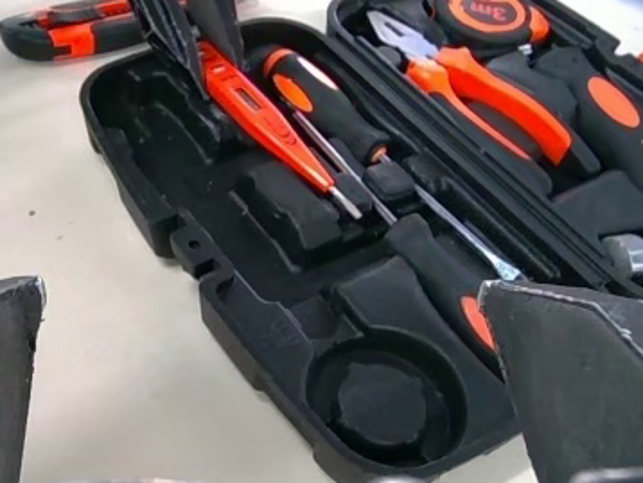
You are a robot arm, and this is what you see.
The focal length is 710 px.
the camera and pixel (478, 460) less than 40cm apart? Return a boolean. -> True
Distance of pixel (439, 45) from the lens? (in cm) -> 39.3cm
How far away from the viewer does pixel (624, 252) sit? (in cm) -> 30.7cm
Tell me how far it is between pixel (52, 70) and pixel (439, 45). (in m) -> 0.204m
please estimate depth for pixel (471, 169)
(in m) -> 0.325m
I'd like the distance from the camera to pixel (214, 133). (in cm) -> 32.3cm
